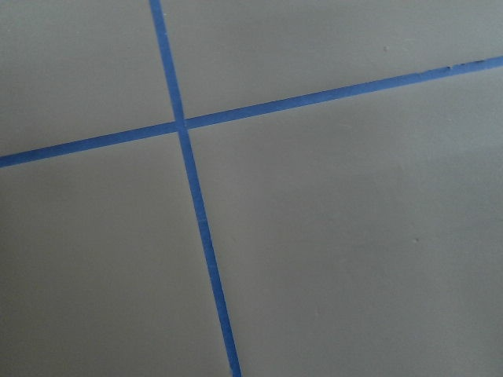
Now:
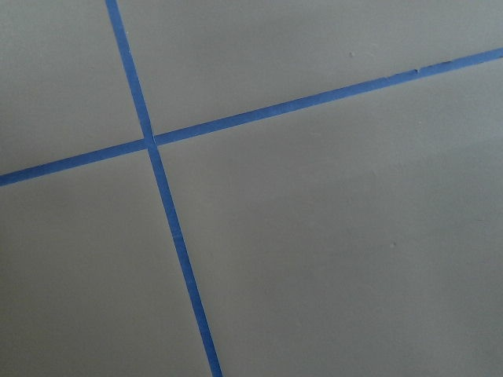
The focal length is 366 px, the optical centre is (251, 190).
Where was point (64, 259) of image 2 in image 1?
[89, 237]
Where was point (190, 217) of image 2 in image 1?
[216, 202]
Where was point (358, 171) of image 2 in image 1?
[386, 165]
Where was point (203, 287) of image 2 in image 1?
[225, 272]
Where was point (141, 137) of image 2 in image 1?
[172, 119]
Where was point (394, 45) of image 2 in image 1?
[428, 42]
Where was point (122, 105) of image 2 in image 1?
[155, 87]
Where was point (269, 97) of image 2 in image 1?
[301, 87]
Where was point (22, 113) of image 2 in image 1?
[55, 89]
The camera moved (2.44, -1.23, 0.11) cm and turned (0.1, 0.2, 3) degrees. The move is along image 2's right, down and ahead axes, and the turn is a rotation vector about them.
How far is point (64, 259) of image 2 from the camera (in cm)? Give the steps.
In image 1: (89, 237)
Lens distortion: small
With the camera's turn undone = (89, 237) rotated by (-0.1, -0.2, -3) degrees = (90, 246)
Parallax in x = 90 - 64 = 26 px
Pixels from centre = 90 - 251 = -161 px
Depth = (focal length * move right - pixels from centre * move ahead) / parallax = (366 * 2.44 - (-161) * 0.11) / 26 = (893.04 - (-17.71)) / 26 = 910.75 / 26 = 35.0 cm
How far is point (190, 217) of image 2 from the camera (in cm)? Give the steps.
In image 1: (216, 202)
Lens distortion: small
With the camera's turn undone = (216, 202) rotated by (-0.1, -0.2, -3) degrees = (215, 204)
Parallax in x = 215 - 190 = 25 px
Pixels from centre = 215 - 251 = -36 px
Depth = (focal length * move right - pixels from centre * move ahead) / parallax = (366 * 2.44 - (-36) * 0.11) / 25 = (893.04 - (-3.96)) / 25 = 897 / 25 = 35.9 cm
